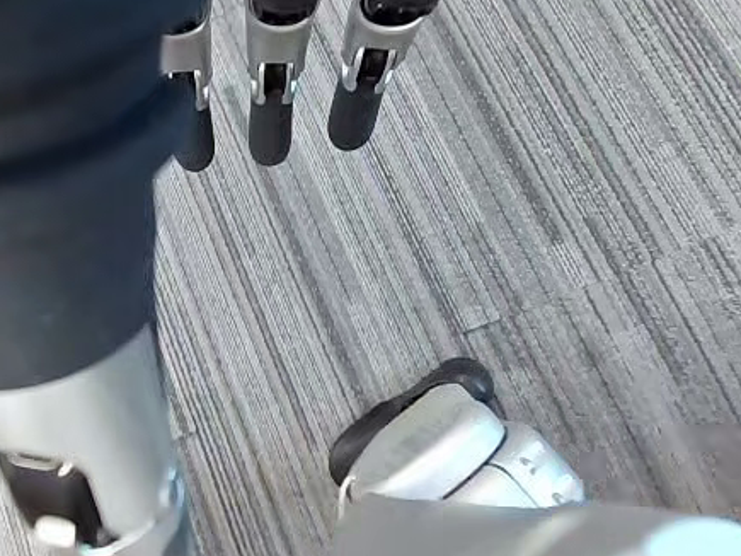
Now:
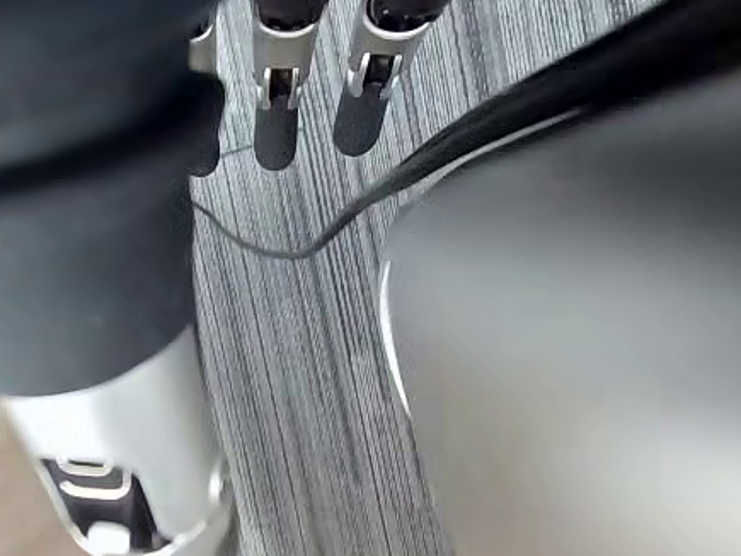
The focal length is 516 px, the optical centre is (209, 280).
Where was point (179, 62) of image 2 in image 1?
on the gripper
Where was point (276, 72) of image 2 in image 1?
on the gripper
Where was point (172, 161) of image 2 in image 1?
on the gripper
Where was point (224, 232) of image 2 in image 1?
hidden
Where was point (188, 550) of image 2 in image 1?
on the gripper
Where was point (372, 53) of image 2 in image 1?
on the gripper
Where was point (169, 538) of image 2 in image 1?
on the gripper
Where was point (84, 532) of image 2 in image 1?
on the gripper
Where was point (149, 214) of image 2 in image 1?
on the gripper
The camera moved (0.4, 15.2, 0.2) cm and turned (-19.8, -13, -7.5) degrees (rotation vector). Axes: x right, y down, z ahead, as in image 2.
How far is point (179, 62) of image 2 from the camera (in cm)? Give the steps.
Same point in image 1: it moves with the camera, so can't triangulate
Depth by eye ≈ 5.1 cm
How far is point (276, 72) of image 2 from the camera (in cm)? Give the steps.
Same point in image 1: it moves with the camera, so can't triangulate
Depth by eye ≈ 15.9 cm
